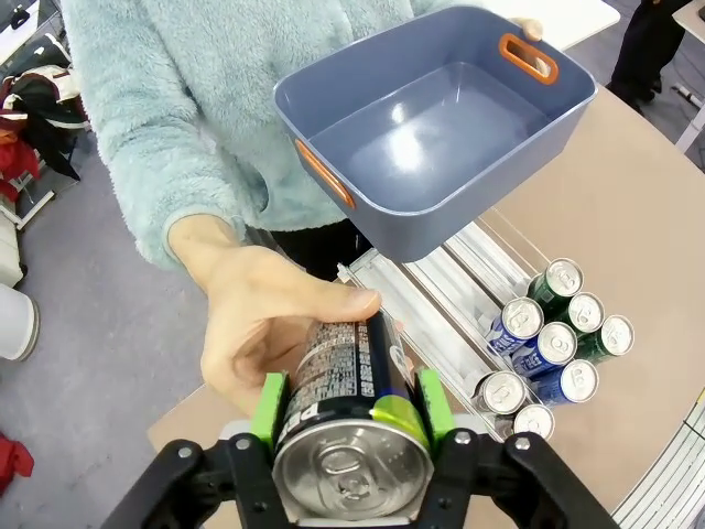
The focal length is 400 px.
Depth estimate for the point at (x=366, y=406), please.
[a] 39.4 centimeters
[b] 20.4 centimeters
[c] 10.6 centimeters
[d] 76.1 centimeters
c
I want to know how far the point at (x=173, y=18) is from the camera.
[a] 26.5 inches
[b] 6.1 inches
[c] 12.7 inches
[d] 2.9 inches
c
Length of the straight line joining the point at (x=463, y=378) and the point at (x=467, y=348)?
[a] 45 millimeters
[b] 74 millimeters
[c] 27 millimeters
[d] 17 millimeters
a
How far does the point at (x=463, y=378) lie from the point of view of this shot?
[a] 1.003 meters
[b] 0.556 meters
b
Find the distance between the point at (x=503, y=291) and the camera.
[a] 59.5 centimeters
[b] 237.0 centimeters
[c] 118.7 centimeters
a
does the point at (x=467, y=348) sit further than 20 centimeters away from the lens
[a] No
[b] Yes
b
